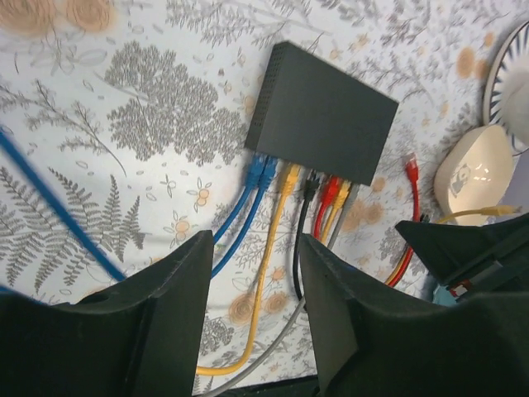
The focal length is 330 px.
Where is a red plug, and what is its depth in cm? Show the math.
Position in the image: (331, 188)
Endpoints: (314, 230), (336, 177)
Span in pixels = √((336 - 314)² + (230 - 177)²) = 57 px
True span ≈ 6.5 cm
Distance = focal length × true span / span in pixels = 330 × 6.5 / 57 = 37.6 cm
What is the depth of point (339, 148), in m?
0.335
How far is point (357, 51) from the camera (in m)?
0.345
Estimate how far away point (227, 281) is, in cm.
34.5
